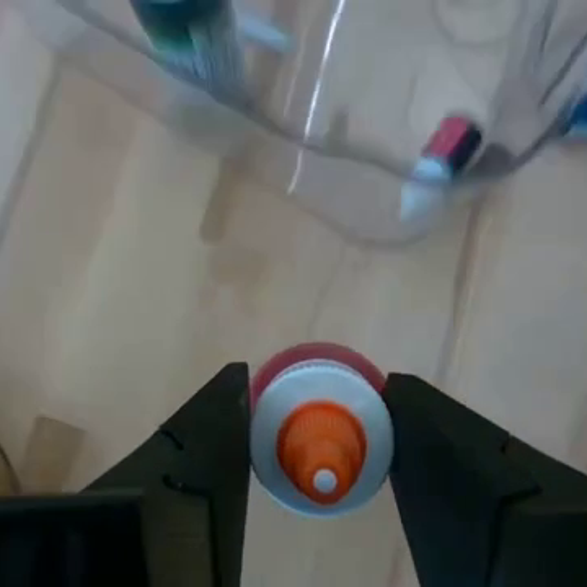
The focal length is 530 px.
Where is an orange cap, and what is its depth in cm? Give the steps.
Location: (323, 434)
Edges: (286, 422), (357, 476)
Size in the image = sqrt((357 - 286)^2 + (476 - 422)^2) = 89 px
True size: about 1.5 cm
Depth = focal length * true size / size in the image = 530 * 1.5 / 89 = 8.9 cm
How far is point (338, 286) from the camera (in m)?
0.233
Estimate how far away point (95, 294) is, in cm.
23.9
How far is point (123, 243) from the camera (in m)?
0.242
